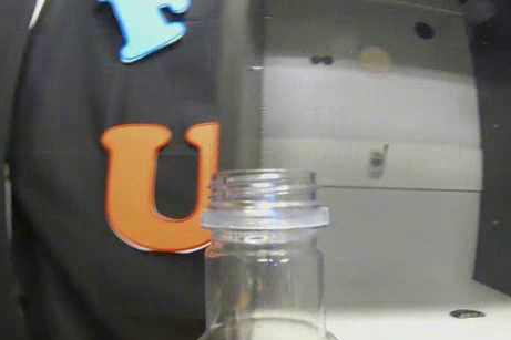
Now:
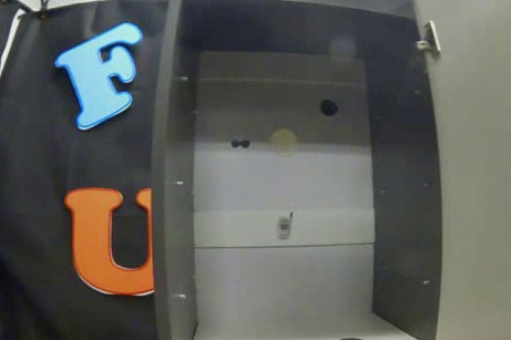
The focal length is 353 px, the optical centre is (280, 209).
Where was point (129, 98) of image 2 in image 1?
[181, 28]
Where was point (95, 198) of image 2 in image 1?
[138, 136]
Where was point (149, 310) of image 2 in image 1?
[195, 271]
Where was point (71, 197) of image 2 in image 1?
[109, 135]
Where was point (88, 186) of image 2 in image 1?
[130, 122]
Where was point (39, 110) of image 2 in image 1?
[78, 46]
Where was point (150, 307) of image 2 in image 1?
[197, 267]
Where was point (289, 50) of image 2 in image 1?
out of view
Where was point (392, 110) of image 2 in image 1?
[504, 31]
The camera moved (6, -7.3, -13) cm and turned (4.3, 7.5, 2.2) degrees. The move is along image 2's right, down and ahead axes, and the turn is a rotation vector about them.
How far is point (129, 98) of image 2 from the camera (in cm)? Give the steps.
In image 1: (181, 28)
Lens distortion: too large to triangulate
Estimated depth ≈ 79.5 cm
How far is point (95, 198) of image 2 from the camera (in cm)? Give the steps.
In image 1: (138, 136)
Lens distortion: too large to triangulate
Estimated depth ≈ 74.8 cm
